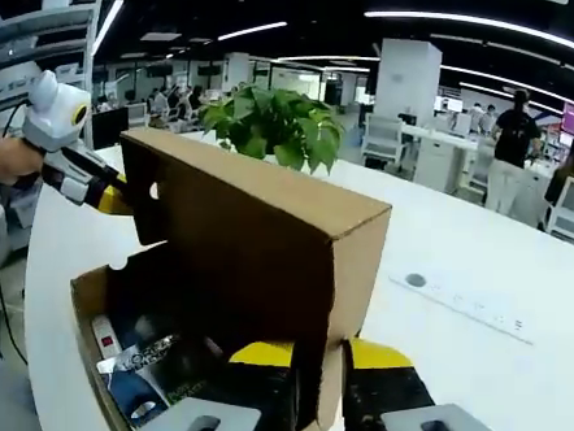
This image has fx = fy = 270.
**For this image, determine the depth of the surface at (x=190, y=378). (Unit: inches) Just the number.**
7.8

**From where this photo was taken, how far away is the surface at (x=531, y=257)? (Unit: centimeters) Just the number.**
49.6

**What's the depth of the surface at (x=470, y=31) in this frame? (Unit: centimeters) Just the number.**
313.8

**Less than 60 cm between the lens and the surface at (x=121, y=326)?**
Yes.

